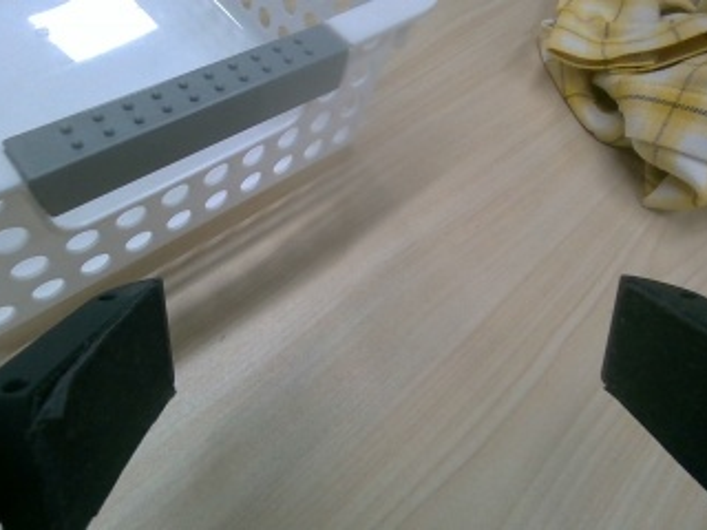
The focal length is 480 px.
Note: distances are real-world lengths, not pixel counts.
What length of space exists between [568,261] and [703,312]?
0.418 ft

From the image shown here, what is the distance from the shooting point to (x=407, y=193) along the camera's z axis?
19.8 centimetres

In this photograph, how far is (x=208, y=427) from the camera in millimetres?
141

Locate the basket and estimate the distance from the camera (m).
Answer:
[80,23], 0.203 m

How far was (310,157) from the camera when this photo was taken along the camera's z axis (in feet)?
0.598

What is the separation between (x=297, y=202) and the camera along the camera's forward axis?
18.5 centimetres

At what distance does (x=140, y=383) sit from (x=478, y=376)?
118 mm

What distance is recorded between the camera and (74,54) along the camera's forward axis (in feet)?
0.638

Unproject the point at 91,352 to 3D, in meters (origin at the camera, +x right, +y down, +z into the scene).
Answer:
(-0.037, 0.012, 0.067)

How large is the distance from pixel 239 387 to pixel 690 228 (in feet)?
0.697

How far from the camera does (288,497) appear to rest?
136mm

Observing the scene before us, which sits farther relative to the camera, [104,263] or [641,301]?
[104,263]

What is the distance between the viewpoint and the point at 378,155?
8.08 inches

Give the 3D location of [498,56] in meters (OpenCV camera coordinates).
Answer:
(0.077, -0.111, 0.257)

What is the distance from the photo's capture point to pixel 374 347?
16.3 cm

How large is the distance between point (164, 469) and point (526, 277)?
14.5 cm

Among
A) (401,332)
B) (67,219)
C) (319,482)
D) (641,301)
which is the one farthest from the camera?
(401,332)

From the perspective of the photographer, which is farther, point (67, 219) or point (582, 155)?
point (582, 155)
